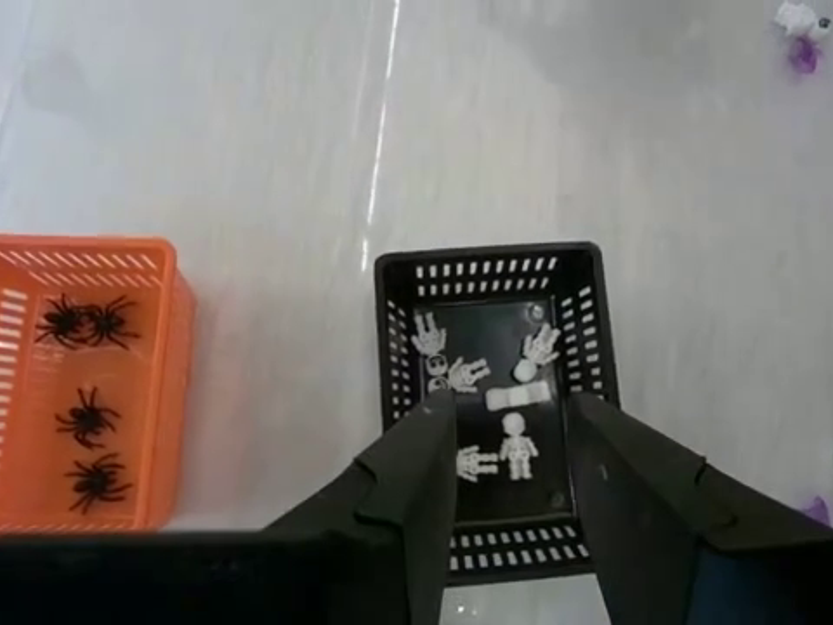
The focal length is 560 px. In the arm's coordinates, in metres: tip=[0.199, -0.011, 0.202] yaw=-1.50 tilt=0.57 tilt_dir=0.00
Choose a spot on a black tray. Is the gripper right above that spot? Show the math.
Black tray: pixel (493, 400)
Spot straight below the gripper: (465, 433)
Offset right in the image ~ 0.014 m
Offset up in the image ~ 0.018 m
Image right, in the arm's axes = (cos(yaw), sin(yaw)) = (cos(-1.50), sin(-1.50)) = (0.071, -0.997)
Image up, in the arm's axes = (-sin(yaw), cos(yaw)) = (0.997, 0.071)
Move = offset right * image right + offset up * image up = 0.014 * (0.071, -0.997) + 0.018 * (0.997, 0.071) = (0.019, -0.013) m
New position = tip + move = (0.199, -0.011) + (0.019, -0.013) = (0.218, -0.024) m
Distance to move = sqrt(0.019**2 + (-0.013)**2) = 0.023 m
Lined up (within 0.02 m)? 0.023 >= 0.02, so no
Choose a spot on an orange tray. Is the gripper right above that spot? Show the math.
Orange tray: pixel (51, 391)
Spot straight below the gripper: (465, 433)
Offset right in the image ~ -0.225 m
Offset up in the image ~ 0.022 m
Image right, in the arm's axes = (cos(yaw), sin(yaw)) = (cos(-1.50), sin(-1.50)) = (0.071, -0.997)
Image up, in the arm's axes = (-sin(yaw), cos(yaw)) = (0.997, 0.071)
Move = offset right * image right + offset up * image up = -0.225 * (0.071, -0.997) + 0.022 * (0.997, 0.071) = (0.006, 0.226) m
New position = tip + move = (0.199, -0.011) + (0.006, 0.226) = (0.205, 0.215) m
Distance to move = sqrt(0.006**2 + 0.226**2) = 0.226 m
Lined up (within 0.02 m)? 0.226 >= 0.02, so no
